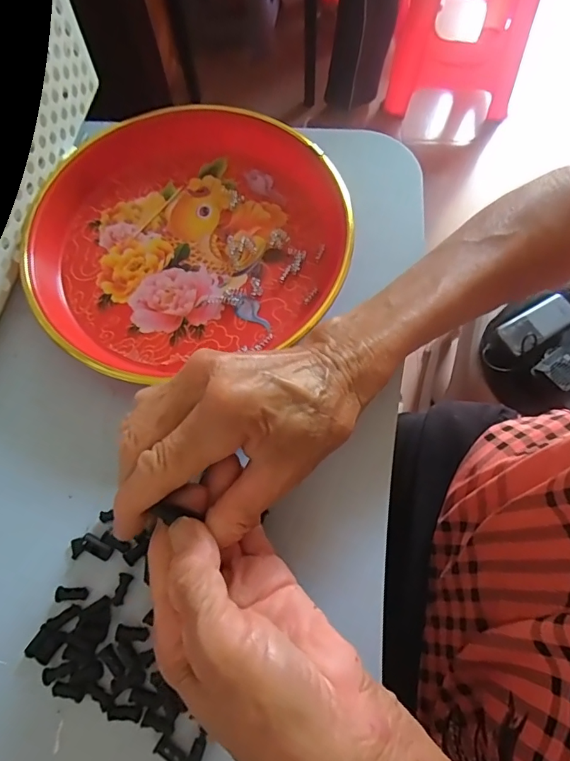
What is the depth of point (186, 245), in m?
0.31
